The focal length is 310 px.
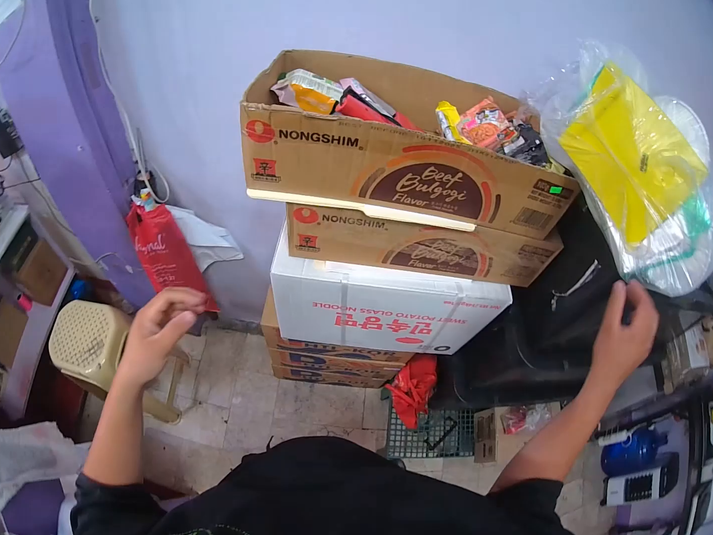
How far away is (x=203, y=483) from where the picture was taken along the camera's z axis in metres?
0.962

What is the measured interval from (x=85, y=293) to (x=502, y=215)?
5.432 ft

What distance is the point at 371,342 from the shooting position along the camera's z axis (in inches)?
31.75

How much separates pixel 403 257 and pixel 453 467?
1202mm

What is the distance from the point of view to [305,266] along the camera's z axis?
573 millimetres

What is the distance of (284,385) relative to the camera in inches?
51.86

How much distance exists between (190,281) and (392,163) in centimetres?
75.8

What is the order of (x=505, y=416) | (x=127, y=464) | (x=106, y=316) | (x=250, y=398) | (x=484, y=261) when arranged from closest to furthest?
(x=127, y=464) → (x=484, y=261) → (x=106, y=316) → (x=505, y=416) → (x=250, y=398)

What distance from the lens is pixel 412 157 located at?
38.0cm

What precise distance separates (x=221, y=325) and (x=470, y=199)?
135.4 centimetres

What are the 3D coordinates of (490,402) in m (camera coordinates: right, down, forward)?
(0.441, 0.429, 0.859)

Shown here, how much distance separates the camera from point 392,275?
22.98 inches

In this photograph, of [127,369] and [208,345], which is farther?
[208,345]

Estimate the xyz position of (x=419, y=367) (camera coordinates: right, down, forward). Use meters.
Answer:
(0.228, 0.354, 1.047)

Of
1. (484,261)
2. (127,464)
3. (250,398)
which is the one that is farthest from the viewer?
(250,398)

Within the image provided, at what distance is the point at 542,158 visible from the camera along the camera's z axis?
14.67 inches

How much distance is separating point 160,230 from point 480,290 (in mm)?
831

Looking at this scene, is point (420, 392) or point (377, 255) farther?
point (420, 392)

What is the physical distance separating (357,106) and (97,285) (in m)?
1.621

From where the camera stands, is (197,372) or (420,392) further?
(197,372)

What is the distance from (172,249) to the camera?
2.572ft

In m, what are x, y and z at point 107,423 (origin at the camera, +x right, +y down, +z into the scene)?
(-0.285, 0.186, 0.235)

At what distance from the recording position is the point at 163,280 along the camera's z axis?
0.852 m
